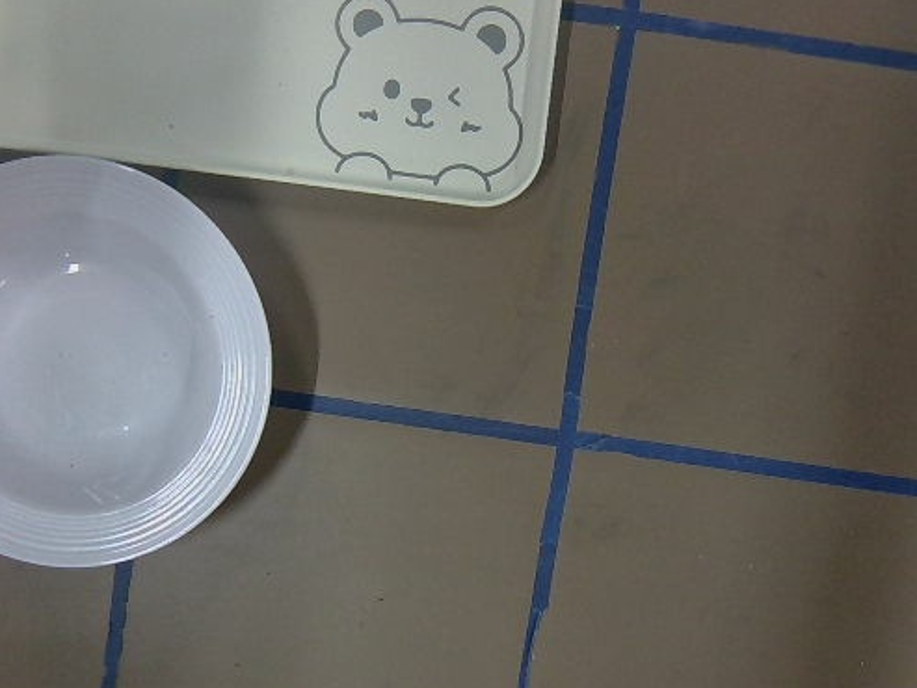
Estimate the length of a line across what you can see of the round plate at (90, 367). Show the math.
Actual span ≈ 22.3 cm
Opposite edges: (89, 158), (89, 564)
Span in the image = 564 - 158 = 406 px
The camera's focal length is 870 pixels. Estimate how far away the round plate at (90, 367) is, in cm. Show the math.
Distance from the camera = focal length × actual span / span in the image = 870 × 22.3 / 406 = 47.8 cm
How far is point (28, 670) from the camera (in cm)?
51.7
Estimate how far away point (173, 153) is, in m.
0.49
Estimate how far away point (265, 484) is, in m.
0.51
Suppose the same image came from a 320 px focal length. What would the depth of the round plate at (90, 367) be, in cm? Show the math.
Distance from the camera = focal length × actual span / span in the image = 320 × 22.3 / 406 = 17.6 cm
